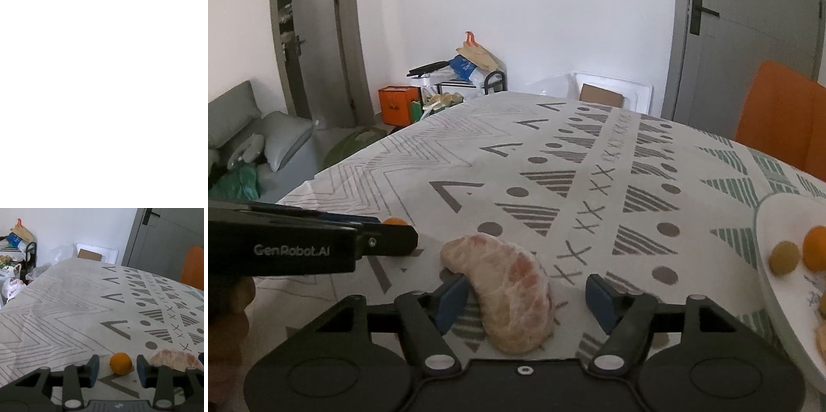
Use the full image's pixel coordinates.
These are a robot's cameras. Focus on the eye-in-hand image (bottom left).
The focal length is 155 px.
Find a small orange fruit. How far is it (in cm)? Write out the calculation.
Pixel: (120, 363)
Endpoints: (110, 368), (131, 359)
Span in the image = √((131 − 110)² + (368 − 359)²) = 23 px
Physical span ≈ 2.4 cm
Distance = focal length × physical span ÷ span in the image = 155 × 2.4 ÷ 23 = 16.2 cm
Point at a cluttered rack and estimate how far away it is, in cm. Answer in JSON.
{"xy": [5, 266], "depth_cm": 117.6}
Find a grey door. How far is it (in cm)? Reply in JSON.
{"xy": [172, 224], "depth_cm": 133.7}
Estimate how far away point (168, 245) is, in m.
1.485
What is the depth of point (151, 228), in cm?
137.4
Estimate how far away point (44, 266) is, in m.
1.458
